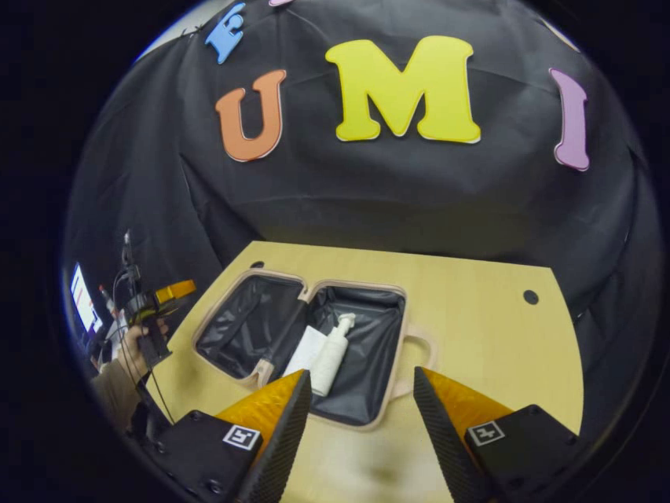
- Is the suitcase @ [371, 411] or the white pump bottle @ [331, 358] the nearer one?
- The suitcase is the nearer one.
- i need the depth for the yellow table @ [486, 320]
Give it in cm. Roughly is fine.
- I'd say 47 cm.
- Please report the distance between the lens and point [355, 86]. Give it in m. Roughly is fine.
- That's 0.49 m.
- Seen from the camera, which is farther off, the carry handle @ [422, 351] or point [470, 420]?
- Probably the carry handle @ [422, 351].
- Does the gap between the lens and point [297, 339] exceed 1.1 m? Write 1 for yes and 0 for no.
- 0
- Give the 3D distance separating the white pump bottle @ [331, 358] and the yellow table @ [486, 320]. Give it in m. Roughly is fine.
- 0.37 m
